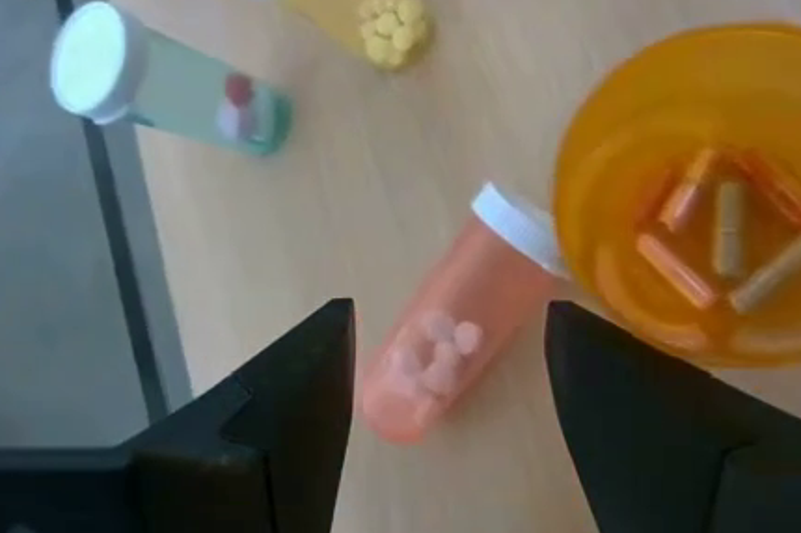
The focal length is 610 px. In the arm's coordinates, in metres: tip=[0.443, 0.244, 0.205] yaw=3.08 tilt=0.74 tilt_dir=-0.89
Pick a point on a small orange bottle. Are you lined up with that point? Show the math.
Small orange bottle: at (440, 353)
Spot straight below the gripper: (518, 325)
Gap right in the picture ≈ -0.020 m
Gap up in the picture ≈ -0.007 m
Picture right, in the arm's axes = (cos(yaw), sin(yaw)) = (cos(3.08), sin(3.08)) = (-0.998, 0.062)
Picture up, in the arm's axes = (-sin(yaw), cos(yaw)) = (-0.062, -0.998)
Move = gap right × picture right + gap up × picture up = -0.020 × (-0.998, 0.062) + (-0.007) × (-0.062, -0.998) = (0.020, 0.006) m
Target = tip + move = (0.443, 0.244) + (0.020, 0.006) = (0.463, 0.250) m
Distance to move = √(0.020² + 0.006²) = 0.021 m
Lined up (within 0.02 m)? 0.021 ≥ 0.02, so no
